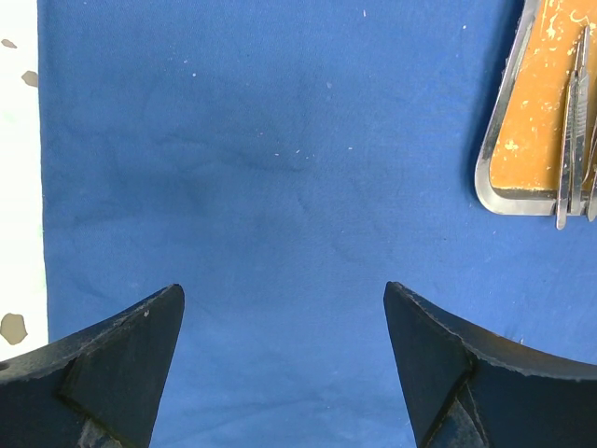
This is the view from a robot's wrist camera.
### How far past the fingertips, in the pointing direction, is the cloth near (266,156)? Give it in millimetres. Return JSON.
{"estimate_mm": 79}

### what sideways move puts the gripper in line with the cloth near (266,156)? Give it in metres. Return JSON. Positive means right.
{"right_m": -0.012}

